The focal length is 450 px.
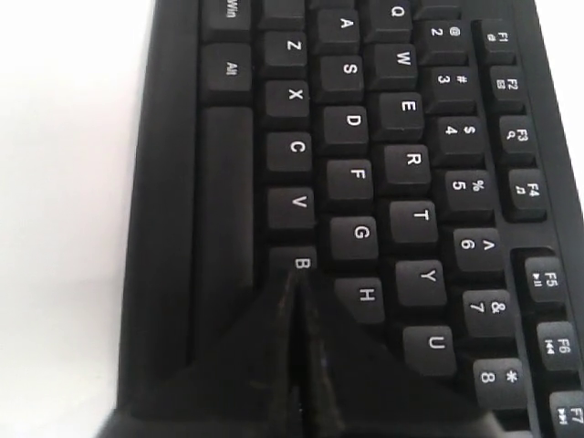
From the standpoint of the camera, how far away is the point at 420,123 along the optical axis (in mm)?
150

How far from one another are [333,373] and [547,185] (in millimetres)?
117

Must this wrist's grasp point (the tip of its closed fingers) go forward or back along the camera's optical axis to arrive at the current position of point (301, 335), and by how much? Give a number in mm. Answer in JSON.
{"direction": "back", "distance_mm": 20}

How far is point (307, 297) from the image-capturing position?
0.098 meters

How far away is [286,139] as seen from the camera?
0.145 m

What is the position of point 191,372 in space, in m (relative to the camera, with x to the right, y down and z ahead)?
(-0.015, 0.026, 0.068)

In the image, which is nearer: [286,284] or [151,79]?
[286,284]

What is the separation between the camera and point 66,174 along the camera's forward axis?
150mm

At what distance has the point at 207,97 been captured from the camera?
0.150 meters

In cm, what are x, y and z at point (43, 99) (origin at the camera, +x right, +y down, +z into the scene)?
(-8.5, -3.5, 15.7)

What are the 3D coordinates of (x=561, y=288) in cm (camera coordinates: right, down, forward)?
(8.1, 2.6, 13.6)

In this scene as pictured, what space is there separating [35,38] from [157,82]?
0.051m

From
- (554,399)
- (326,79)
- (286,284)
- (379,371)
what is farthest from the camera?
(326,79)

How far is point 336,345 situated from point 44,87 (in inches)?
5.48

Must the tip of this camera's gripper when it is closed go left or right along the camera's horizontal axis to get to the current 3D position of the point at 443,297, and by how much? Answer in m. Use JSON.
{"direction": "right", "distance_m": 0.044}

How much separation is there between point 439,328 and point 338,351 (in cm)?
6.7

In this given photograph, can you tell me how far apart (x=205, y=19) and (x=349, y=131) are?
64 mm

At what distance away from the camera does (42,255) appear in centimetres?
14.2

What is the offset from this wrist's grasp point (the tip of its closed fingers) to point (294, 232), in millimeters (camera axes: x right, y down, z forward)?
(-1, -24, 17)

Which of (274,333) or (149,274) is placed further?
(149,274)

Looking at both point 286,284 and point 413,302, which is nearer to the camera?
point 286,284

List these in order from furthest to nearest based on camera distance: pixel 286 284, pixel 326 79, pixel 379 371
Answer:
pixel 326 79 > pixel 286 284 > pixel 379 371

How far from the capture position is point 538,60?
163 mm

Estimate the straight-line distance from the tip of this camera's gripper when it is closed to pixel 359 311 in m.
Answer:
0.022

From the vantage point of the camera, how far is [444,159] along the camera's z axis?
14.8 centimetres

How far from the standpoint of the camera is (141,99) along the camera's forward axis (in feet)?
0.526

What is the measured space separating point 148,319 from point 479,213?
0.106 meters
